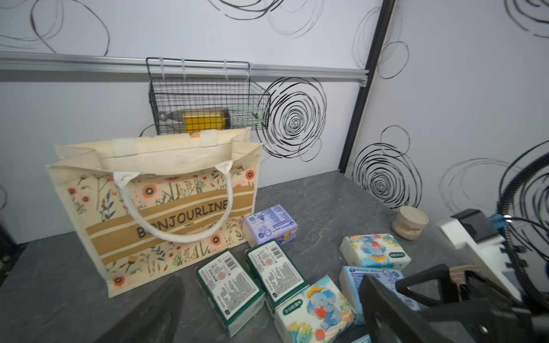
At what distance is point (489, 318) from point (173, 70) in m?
0.664

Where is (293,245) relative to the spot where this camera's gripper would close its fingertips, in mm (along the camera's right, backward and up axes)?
(62, -476, -150)

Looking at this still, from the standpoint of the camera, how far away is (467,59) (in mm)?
537

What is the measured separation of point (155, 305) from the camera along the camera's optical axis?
0.238ft

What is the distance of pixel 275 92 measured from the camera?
67.9 centimetres

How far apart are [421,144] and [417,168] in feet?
0.266

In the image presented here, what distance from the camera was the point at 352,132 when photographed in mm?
902

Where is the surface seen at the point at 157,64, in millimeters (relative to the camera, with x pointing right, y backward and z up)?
(-281, -468, 250)

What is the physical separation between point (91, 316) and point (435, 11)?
3.776 feet

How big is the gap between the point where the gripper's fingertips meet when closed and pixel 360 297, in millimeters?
44

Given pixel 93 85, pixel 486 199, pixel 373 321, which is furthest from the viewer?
pixel 486 199

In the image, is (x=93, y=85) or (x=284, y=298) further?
(x=93, y=85)

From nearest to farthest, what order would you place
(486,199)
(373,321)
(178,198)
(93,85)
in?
1. (373,321)
2. (178,198)
3. (93,85)
4. (486,199)

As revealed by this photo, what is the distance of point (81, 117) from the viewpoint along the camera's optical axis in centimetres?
49.3

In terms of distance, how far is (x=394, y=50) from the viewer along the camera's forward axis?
2.315 ft

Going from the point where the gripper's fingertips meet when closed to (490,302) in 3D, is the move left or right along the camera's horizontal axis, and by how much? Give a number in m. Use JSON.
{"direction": "right", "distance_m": 0.221}

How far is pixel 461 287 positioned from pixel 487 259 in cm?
7.7

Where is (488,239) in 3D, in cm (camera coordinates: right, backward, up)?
(25.3, -22.4, -7.2)

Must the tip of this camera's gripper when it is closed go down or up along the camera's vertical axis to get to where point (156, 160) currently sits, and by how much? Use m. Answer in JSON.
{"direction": "up", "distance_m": 0.076}

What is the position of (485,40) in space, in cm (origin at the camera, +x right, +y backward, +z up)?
(55.6, -50.1, 32.8)

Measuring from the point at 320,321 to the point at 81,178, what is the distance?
1.564 feet

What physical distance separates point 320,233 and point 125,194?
0.520 meters

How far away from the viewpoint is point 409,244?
60.3 cm

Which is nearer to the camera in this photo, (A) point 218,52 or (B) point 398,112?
(A) point 218,52

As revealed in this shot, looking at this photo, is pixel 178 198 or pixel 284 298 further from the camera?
pixel 178 198

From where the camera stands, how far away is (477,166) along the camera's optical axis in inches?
21.70

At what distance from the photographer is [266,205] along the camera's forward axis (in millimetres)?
715
